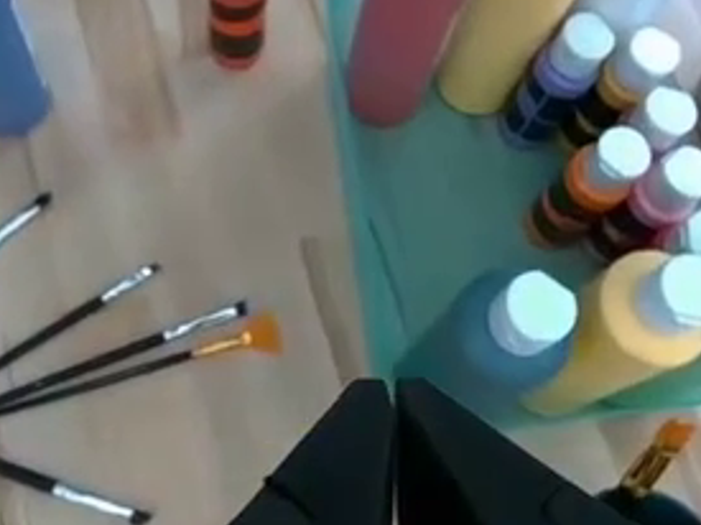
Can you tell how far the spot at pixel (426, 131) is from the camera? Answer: 51.0 centimeters
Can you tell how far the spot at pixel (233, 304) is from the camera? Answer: 45.3 centimeters
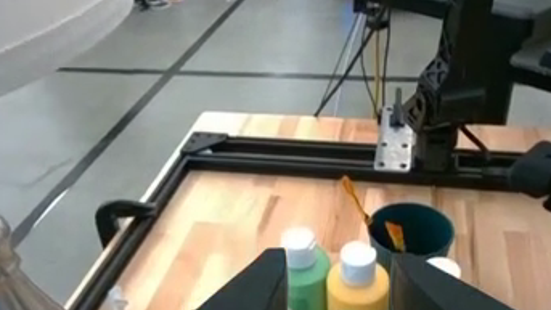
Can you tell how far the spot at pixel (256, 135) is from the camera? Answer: 86.5 centimeters
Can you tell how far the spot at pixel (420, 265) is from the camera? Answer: 9.5 centimeters
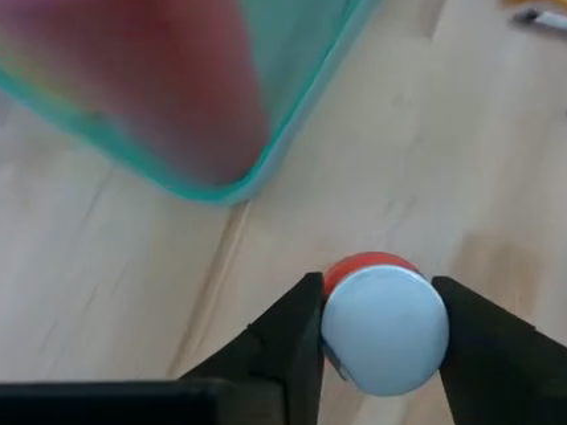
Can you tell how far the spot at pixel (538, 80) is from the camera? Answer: 19.6 centimeters
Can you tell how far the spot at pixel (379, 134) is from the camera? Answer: 19.7 centimeters
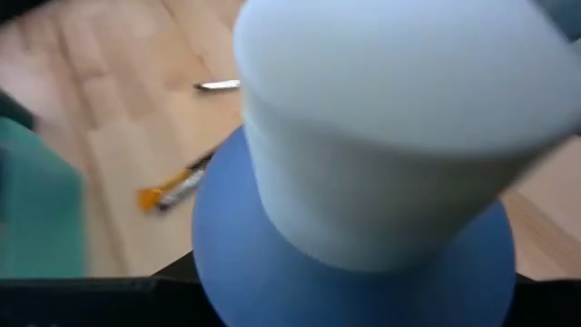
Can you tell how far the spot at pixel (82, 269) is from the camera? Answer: 22.2 centimeters
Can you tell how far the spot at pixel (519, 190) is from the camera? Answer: 19.5 centimeters
